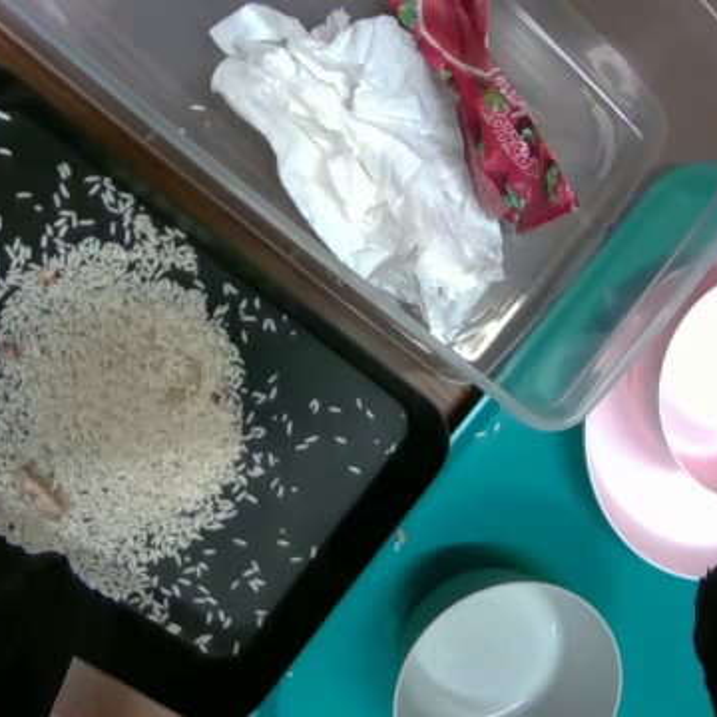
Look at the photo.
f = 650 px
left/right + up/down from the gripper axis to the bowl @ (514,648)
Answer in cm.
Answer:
Move 7.1cm right and 23.5cm down.
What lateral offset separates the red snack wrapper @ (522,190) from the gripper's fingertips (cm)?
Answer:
My estimate is 5.9cm right.
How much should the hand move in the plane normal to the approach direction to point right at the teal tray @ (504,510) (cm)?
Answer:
It's 6.4cm right and 16.2cm down.
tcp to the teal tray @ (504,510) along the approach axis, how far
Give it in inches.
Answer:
Something like 8.5in.
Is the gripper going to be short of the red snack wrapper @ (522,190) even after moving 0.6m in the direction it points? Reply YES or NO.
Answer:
NO
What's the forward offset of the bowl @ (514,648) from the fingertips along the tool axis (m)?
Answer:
0.185m ahead.
